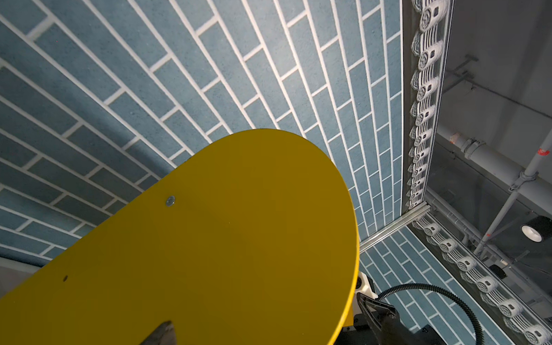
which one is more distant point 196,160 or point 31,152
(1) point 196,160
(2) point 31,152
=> 2
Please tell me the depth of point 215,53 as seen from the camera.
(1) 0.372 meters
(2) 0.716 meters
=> 1
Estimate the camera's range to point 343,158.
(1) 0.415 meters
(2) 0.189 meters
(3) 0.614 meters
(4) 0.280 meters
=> 3
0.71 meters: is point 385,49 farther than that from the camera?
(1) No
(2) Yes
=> 1
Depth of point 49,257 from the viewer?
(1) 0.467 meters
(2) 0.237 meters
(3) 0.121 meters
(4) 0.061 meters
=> 1
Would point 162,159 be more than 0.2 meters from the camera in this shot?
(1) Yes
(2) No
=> 1
